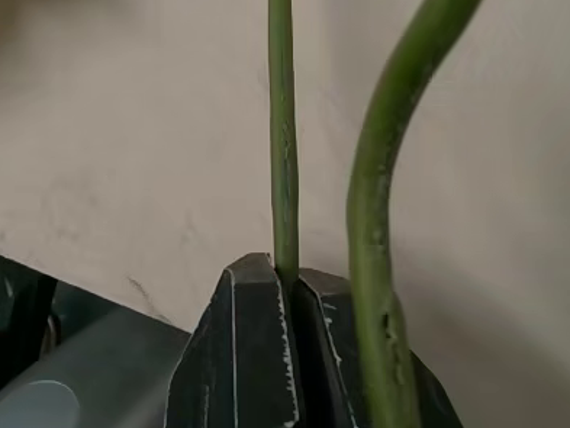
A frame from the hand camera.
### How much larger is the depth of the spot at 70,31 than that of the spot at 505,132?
Around 3.7cm

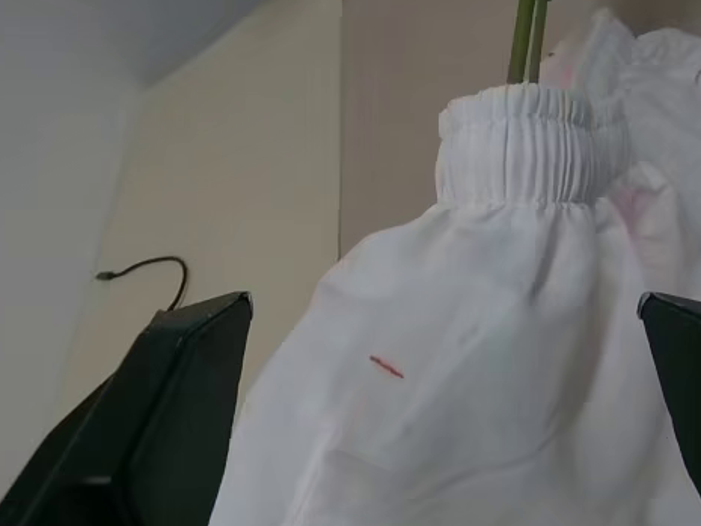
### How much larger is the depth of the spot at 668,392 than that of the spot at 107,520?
Around 3.2cm

